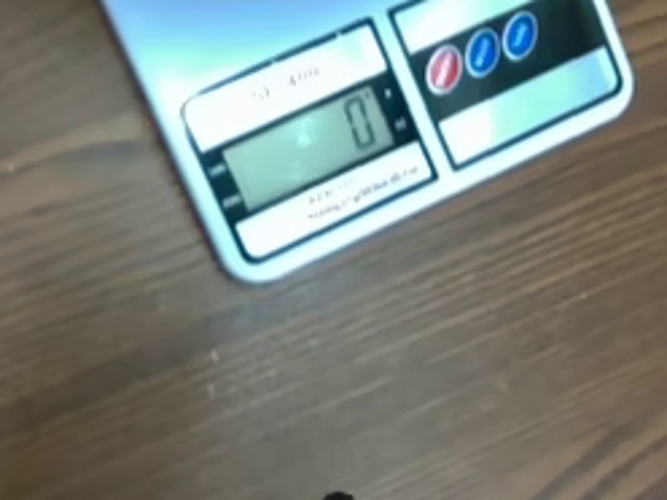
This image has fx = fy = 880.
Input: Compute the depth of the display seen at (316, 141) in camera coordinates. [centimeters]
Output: The display seen at (316, 141) sits about 27.2 centimeters away.
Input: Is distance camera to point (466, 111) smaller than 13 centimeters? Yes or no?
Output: No.
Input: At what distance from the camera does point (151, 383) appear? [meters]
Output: It's 0.276 meters away.
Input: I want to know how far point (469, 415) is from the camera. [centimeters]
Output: It's roughly 29.5 centimeters from the lens.
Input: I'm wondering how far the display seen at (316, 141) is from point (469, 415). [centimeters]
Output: Approximately 10.5 centimeters.
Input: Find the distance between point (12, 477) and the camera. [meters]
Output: Close to 0.267 meters.
